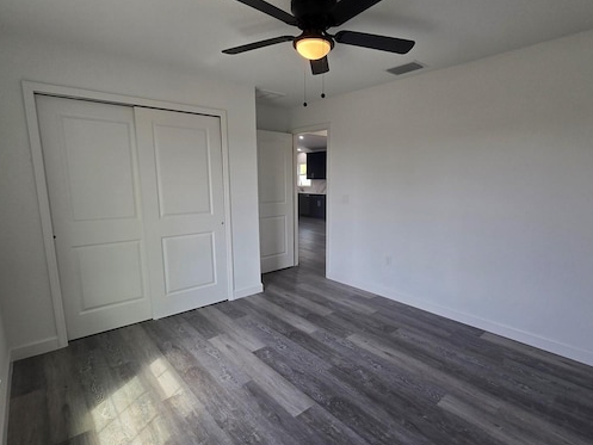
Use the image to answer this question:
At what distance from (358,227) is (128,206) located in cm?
253

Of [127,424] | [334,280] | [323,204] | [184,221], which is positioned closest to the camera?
[127,424]

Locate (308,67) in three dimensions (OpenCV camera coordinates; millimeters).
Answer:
(124, -1446, 3017)

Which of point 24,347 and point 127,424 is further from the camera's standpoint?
point 24,347

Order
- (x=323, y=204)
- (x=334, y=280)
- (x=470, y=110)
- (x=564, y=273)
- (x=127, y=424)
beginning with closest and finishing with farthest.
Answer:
1. (x=127, y=424)
2. (x=564, y=273)
3. (x=470, y=110)
4. (x=334, y=280)
5. (x=323, y=204)

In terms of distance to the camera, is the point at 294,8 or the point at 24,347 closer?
the point at 294,8

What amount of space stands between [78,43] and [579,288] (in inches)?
169

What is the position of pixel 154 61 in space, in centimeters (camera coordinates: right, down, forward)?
(-124, -142, 294)

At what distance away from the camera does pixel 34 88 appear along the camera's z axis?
8.22 feet

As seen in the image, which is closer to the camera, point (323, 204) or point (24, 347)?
point (24, 347)

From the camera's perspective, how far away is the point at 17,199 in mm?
2511

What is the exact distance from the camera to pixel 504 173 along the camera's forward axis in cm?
266

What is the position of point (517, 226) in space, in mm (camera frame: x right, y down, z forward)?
(1893, 34, 2604)

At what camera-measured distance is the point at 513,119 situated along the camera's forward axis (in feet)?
8.41

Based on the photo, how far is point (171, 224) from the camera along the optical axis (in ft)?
10.7

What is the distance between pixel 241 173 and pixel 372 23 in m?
2.03

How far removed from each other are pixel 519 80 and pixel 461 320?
7.15 feet

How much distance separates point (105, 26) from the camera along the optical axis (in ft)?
7.54

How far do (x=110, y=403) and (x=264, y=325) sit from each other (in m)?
1.34

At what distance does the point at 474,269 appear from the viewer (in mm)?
2912

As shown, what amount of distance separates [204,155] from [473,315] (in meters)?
3.13

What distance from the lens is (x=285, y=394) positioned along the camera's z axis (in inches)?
80.9

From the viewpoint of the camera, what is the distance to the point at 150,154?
308 centimetres
